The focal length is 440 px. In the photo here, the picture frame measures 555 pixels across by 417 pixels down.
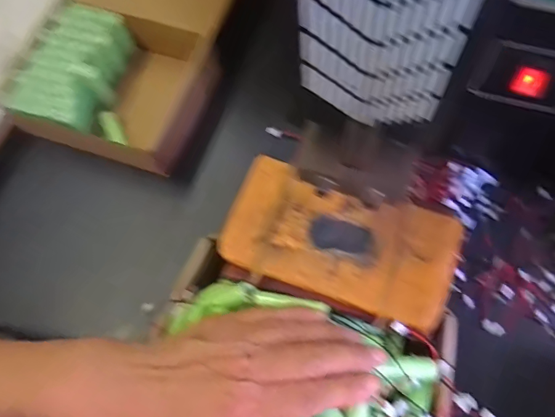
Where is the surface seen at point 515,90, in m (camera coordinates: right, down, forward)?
(0.165, -0.081, 0.294)

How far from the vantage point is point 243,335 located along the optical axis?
258 millimetres

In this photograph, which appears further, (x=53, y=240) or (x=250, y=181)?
(x=53, y=240)

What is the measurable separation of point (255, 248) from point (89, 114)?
0.251 m

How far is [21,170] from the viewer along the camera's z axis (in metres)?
0.434

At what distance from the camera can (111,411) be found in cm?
23.7

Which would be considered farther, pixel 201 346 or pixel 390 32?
pixel 201 346

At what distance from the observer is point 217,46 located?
0.428 meters

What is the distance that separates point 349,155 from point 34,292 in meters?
0.351

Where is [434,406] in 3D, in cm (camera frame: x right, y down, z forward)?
(10.5, 13.1, 28.6)

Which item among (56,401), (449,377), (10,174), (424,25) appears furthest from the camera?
(10,174)

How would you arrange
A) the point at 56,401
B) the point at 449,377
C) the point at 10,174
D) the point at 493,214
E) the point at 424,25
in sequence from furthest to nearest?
the point at 10,174 → the point at 493,214 → the point at 449,377 → the point at 56,401 → the point at 424,25

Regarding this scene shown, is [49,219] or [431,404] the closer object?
[431,404]

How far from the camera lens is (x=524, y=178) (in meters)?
0.402

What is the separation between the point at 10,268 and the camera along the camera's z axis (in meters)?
0.422

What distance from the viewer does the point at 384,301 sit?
0.280m

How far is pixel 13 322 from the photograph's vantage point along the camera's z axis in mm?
410

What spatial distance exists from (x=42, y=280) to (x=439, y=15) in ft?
1.377

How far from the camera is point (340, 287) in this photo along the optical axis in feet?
0.938

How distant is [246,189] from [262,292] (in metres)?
0.074

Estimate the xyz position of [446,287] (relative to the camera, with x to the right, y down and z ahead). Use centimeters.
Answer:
(11.1, 5.1, 28.0)
